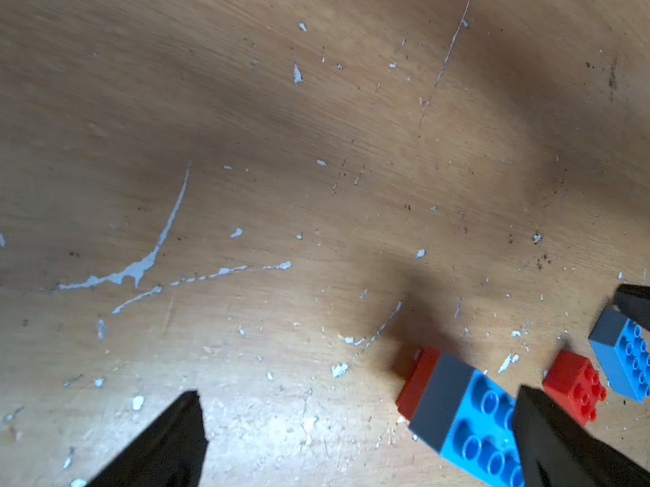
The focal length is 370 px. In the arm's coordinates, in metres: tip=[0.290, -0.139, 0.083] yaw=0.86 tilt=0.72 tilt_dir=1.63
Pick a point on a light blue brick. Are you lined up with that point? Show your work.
Light blue brick: pixel (475, 412)
Going straight down, the gripper lands at: (259, 325)
Error right in the picture ≈ 0.078 m
Error up in the picture ≈ -0.035 m
Picture right, in the arm's axes = (cos(yaw), sin(yaw)) = (cos(0.86), sin(0.86)) = (0.652, 0.758)
Picture up, in the arm's axes = (-sin(yaw), cos(yaw)) = (-0.758, 0.652)
Move = error right × picture right + error up × picture up = 0.078 × (0.652, 0.758) + (-0.035) × (-0.758, 0.652) = (0.077, 0.036) m
Target = tip + move = (0.290, -0.139) + (0.077, 0.036) = (0.367, -0.103) m
Length of the move = √(0.077² + 0.036²) = 0.085 m
Lined up (within 0.02 m)? 0.085 ≥ 0.02, so no
